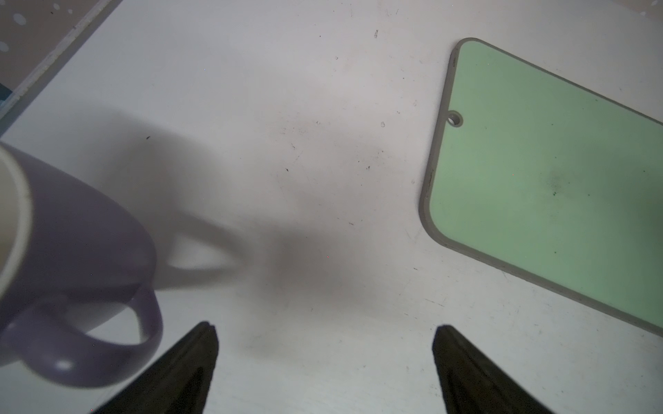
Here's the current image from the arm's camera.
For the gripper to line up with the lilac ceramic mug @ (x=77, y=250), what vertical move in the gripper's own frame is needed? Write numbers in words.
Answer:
Up by thirty-two millimetres.
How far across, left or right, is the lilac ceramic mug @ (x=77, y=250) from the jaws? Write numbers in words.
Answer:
Left by ninety-nine millimetres.
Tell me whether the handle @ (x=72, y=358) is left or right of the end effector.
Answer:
Left.
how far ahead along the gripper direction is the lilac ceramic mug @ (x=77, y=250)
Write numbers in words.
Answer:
Eleven millimetres.
